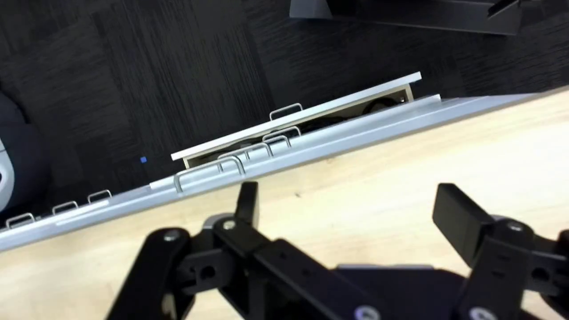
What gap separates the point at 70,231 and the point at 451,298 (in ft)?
1.359

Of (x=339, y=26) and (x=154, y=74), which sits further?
(x=154, y=74)

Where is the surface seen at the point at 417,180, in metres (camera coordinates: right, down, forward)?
(0.112, 0.017, 0.279)

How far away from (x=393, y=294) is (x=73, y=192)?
69.94 inches

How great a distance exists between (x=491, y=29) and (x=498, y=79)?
0.160 meters

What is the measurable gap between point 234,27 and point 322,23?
1.089ft

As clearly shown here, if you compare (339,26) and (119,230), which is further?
(339,26)

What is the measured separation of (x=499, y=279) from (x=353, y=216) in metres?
0.215

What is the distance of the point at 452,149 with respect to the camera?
0.269 meters

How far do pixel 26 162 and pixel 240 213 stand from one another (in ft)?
5.575

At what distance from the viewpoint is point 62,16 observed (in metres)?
1.388

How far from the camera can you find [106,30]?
135.0cm

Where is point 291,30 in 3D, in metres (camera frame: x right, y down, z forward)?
(0.017, -0.466, 1.168)

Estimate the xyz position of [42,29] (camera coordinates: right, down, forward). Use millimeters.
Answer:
(-1066, -575, 1422)

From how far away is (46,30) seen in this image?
55.87 inches

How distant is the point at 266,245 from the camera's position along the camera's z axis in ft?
0.317

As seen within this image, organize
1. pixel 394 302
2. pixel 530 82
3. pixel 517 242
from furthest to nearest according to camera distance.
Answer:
pixel 530 82
pixel 517 242
pixel 394 302

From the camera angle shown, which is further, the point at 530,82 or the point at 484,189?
the point at 530,82

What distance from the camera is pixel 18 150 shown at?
1389 millimetres

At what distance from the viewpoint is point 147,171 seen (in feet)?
4.630

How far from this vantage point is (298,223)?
1.017ft

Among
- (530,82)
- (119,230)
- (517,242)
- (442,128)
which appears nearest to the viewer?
(517,242)

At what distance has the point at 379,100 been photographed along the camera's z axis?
0.939 metres
